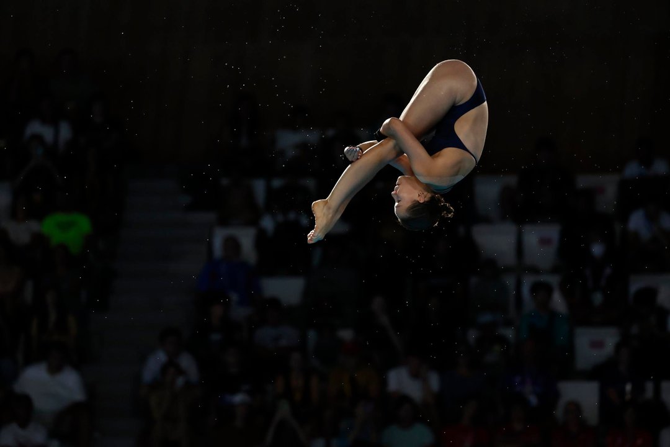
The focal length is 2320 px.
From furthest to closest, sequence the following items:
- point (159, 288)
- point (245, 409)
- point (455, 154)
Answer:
point (159, 288) → point (245, 409) → point (455, 154)

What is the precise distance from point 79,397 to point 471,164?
24.7 feet

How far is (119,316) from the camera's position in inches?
838

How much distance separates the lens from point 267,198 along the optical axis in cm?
2183

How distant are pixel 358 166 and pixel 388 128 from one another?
25 cm

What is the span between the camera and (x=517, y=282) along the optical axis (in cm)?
2045

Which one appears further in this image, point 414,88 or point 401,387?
point 414,88

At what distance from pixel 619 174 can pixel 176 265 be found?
478 centimetres

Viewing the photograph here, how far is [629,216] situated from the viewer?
2133 cm

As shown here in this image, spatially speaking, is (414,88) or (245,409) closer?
(245,409)

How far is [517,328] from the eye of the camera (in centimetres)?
1983

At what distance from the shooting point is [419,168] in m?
11.6

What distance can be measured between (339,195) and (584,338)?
318 inches

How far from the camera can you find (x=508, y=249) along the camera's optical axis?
21.0 m

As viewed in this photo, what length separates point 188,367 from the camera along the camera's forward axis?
1925 cm

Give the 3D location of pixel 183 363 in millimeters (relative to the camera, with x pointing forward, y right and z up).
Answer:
(19266, -1262, -1164)

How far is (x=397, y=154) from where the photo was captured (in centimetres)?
1223

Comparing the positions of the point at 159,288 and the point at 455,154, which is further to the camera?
the point at 159,288

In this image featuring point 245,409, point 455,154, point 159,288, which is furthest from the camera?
point 159,288

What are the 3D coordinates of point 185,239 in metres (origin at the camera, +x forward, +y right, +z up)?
(22.56, -1.45, -0.15)

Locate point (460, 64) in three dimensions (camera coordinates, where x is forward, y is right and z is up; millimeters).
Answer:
(12828, 693, 878)

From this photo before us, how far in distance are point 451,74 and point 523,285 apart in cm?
797

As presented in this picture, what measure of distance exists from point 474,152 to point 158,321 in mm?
9182
